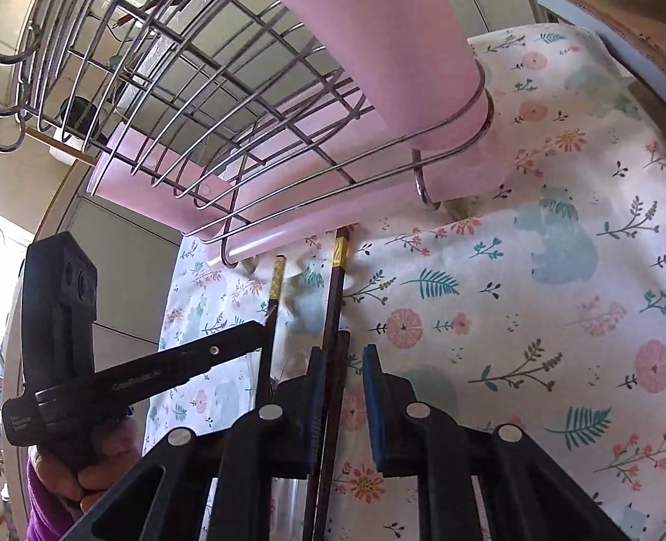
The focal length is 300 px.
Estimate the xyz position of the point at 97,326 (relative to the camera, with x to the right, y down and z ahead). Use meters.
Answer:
(-0.695, 0.156, 0.668)

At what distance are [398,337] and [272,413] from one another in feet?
0.32

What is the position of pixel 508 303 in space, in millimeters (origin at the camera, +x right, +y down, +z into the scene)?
(84, 15, 126)

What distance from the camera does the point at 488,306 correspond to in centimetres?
13.2

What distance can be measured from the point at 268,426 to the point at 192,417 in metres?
0.23

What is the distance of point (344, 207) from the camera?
0.17 metres

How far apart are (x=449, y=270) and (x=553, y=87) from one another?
0.502 ft

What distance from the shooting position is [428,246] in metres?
0.17

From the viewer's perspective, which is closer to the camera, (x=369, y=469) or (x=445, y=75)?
(x=445, y=75)

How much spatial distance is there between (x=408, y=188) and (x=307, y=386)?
0.359 feet

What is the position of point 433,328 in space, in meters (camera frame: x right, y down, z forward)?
(0.051, 0.030, 0.146)

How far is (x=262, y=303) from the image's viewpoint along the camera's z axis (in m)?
0.23

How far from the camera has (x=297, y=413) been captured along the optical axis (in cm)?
7.9

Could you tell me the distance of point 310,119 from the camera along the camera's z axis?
0.23 meters

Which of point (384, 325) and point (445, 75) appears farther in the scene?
point (384, 325)

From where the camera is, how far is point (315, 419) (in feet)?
0.26

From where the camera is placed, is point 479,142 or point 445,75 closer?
point 445,75

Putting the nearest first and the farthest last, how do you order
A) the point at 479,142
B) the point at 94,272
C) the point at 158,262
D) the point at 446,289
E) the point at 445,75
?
the point at 445,75 < the point at 479,142 < the point at 446,289 < the point at 94,272 < the point at 158,262

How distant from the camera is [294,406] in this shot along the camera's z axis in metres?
0.08

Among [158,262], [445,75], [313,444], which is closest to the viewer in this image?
[313,444]

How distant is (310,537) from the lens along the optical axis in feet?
0.41

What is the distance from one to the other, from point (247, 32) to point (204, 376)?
0.86 metres

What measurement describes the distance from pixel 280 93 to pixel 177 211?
79.1 centimetres
